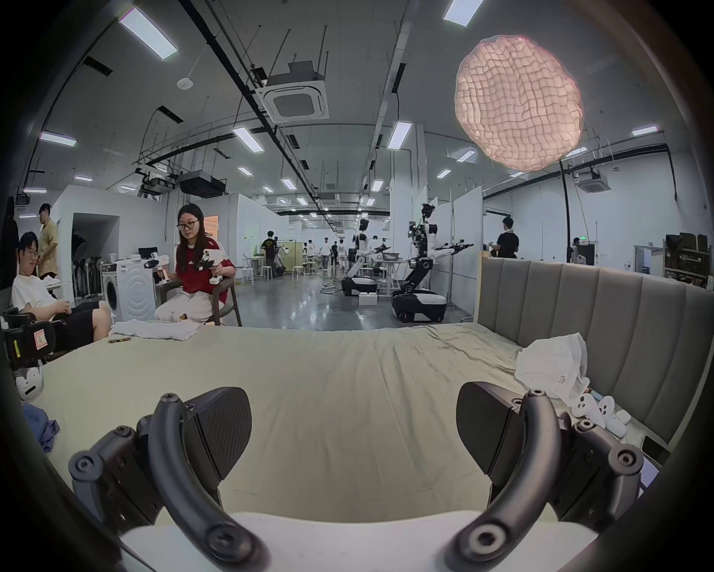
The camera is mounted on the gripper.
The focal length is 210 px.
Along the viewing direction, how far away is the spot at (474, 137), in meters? Close to 0.996 meters.
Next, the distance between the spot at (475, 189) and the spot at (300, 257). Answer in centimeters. Just about 573.0 centimeters.
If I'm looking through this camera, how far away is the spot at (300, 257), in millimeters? I'd estimate 6887 millimeters.
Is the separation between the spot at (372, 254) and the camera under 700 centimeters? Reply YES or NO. YES
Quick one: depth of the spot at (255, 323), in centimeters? Around 260.1 centimeters.
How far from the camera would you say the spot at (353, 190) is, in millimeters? Roughly 7391 millimeters.
